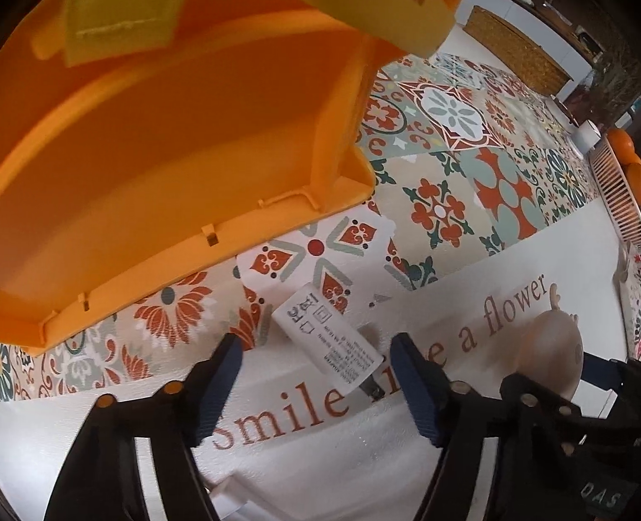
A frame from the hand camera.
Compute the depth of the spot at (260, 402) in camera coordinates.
119 mm from the camera.

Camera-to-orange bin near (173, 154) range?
Looks like 70 mm.

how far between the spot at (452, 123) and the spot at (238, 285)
About 237 mm, straight-line.

